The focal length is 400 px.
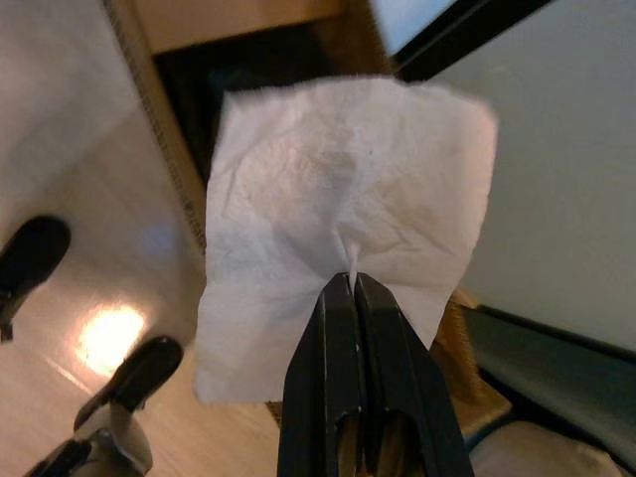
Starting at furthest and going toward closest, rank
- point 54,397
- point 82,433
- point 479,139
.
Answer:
point 54,397, point 82,433, point 479,139

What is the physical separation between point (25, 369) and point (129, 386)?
15.5cm

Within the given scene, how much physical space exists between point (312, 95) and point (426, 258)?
0.056m

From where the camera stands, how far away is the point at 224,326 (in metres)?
0.119

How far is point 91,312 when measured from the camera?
24.42 inches

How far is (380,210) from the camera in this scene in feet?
0.370

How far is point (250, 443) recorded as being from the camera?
0.683 meters

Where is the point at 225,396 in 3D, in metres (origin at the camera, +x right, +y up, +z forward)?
(-0.028, -0.048, 0.121)

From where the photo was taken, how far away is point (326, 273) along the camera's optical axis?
11.4cm

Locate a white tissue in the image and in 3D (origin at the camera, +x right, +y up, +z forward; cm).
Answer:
(338, 209), at (0.5, 0.7, 11.4)

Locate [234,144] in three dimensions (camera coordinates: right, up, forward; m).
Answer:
(-0.026, 0.027, 0.121)

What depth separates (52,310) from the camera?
606 millimetres

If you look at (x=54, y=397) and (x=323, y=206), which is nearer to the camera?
(x=323, y=206)

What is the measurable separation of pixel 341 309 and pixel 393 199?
40 millimetres

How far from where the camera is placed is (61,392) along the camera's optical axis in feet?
2.015

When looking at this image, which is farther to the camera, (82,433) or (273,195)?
(82,433)

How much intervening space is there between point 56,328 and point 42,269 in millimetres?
95

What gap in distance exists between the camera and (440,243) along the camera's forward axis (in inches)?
4.53
